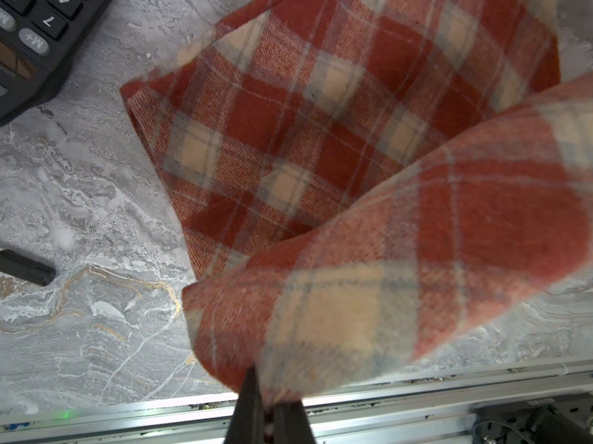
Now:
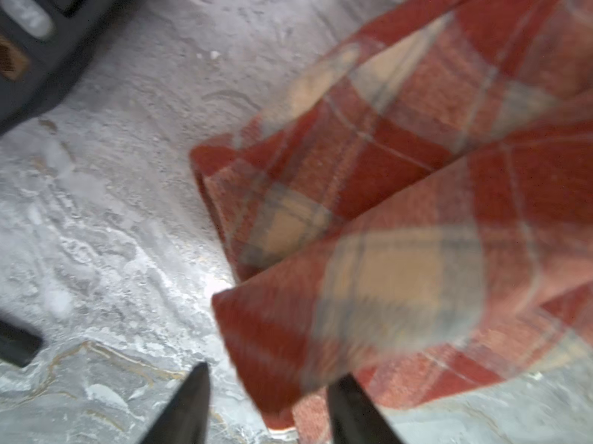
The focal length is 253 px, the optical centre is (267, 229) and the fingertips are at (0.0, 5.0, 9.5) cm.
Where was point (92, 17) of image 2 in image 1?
[70, 39]
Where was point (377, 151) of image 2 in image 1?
[246, 94]
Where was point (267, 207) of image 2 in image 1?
[177, 130]
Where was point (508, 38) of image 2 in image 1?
[313, 26]
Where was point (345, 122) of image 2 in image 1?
[221, 76]
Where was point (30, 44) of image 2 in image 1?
[37, 58]
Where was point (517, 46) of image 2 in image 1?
[319, 30]
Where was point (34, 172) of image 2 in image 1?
[40, 145]
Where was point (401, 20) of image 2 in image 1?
[239, 14]
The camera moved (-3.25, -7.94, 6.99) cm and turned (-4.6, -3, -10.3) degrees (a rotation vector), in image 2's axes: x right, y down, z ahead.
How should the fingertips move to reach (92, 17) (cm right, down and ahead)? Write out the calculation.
Match in image 1: (70, 39)
Lens distortion: small, but non-square pixels can throw off triangulation
Depth ~ 9.6 cm
Right of the camera ~ -6.6 cm
Down from the camera ~ -7.5 cm
Offset = (right, down, depth) - fingertips = (-6.6, -7.5, 9.6) - (0.0, 5.0, 9.5) = (-6.6, -12.5, 0.1) cm
Between the fingers? no
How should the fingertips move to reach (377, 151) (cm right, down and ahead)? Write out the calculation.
Match in image 1: (246, 94)
Lens distortion: small, but non-square pixels can throw off triangulation
Depth ~ 10.7 cm
Right of the camera ~ 4.7 cm
Down from the camera ~ -3.1 cm
Offset = (right, down, depth) - fingertips = (4.7, -3.1, 10.7) - (0.0, 5.0, 9.5) = (4.7, -8.1, 1.2) cm
Between the fingers? no
